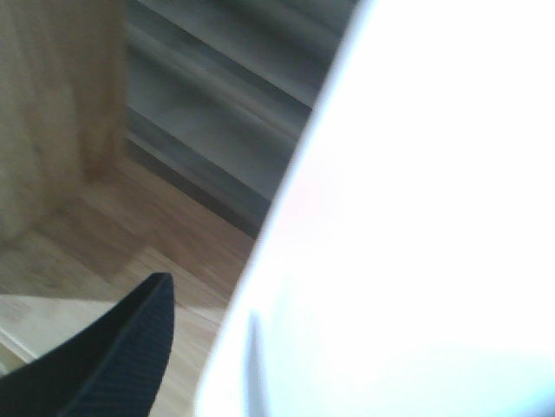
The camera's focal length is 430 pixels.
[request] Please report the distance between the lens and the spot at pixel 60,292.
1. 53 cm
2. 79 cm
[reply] 1. 53 cm
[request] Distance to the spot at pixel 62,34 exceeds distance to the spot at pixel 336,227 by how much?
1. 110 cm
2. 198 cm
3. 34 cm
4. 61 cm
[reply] 3. 34 cm
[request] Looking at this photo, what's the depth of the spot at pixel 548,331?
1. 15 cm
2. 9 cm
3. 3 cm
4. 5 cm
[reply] 2. 9 cm
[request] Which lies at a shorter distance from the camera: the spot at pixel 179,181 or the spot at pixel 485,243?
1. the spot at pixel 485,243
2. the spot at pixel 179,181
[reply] 1. the spot at pixel 485,243
